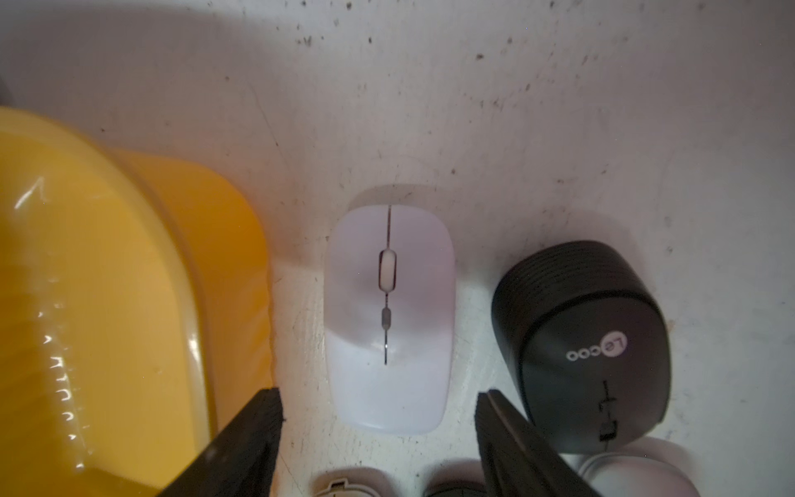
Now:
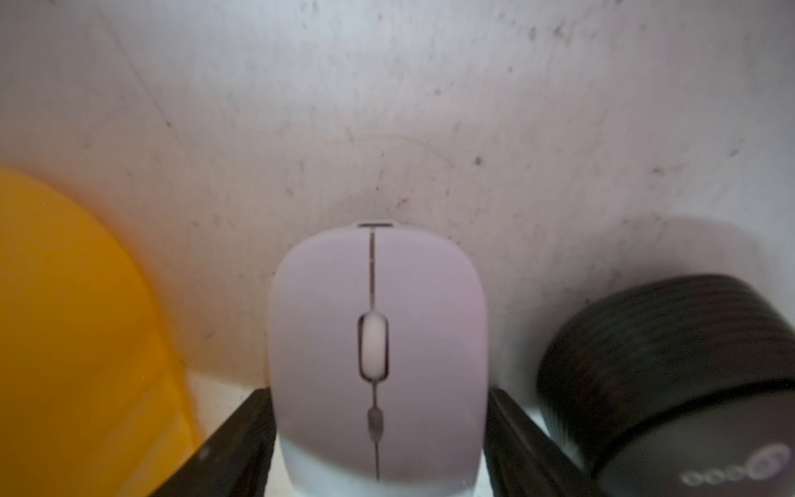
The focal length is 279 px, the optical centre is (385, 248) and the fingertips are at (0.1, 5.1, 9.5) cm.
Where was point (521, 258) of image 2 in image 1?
[481, 233]
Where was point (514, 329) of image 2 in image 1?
[478, 281]
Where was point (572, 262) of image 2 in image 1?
[513, 236]
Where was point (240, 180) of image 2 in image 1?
[313, 178]
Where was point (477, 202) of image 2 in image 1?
[453, 196]
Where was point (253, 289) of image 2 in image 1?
[312, 247]
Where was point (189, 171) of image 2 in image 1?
[284, 171]
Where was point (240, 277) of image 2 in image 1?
[305, 238]
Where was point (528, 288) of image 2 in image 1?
[486, 253]
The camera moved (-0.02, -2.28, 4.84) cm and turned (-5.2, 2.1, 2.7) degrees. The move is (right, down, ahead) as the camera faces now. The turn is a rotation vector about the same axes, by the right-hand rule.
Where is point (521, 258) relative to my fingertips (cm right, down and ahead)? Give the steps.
Match in image 1: (481, 233)
Lens distortion: small
Corrected for the turn = (481, 233) rotated by (5.2, -2.1, -2.7) degrees = (469, 203)
Shift in y = 203 - 258 = -55 px
Pixels from centre = 203 - 248 = -45 px
Depth = (focal length * move down - pixels from centre * move ahead) / shift = (279 * (-2.28) - (-45) * 4.84) / (-55) = (-636.12 - (-217.8)) / (-55) = -418.32 / (-55) = 7.6 cm
Right of the camera = (x - centre x) * depth / focal length = (521 - 385) * 7.6 / 279 = 3.7 cm
Down from the camera = (y - centre y) * depth / focal length = (258 - 248) * 7.6 / 279 = 0.3 cm
From the fingertips = (right, down, depth) - fingertips = (3.7, 0.3, 7.6) - (0.1, 5.1, 9.5) = (3.6, -4.8, -1.9) cm
If I closed now, would that point be between the fingertips? no
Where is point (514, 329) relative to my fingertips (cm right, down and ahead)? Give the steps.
Match in image 1: (478, 281)
Lens distortion: small
Corrected for the turn = (478, 281) rotated by (5.2, -2.1, -2.7) degrees = (467, 251)
Shift in y = 251 - 329 = -78 px
Pixels from centre = 251 - 248 = 3 px
Depth = (focal length * move down - pixels from centre * move ahead) / shift = (279 * (-2.28) - 3 * 4.84) / (-78) = (-636.12 - 14.52) / (-78) = -650.64 / (-78) = 8.3 cm
Right of the camera = (x - centre x) * depth / focal length = (514 - 385) * 8.3 / 279 = 3.8 cm
Down from the camera = (y - centre y) * depth / focal length = (329 - 248) * 8.3 / 279 = 2.4 cm
From the fingertips = (right, down, depth) - fingertips = (3.8, 2.4, 8.3) - (0.1, 5.1, 9.5) = (3.7, -2.7, -1.2) cm
If I closed now, would that point be between the fingertips? no
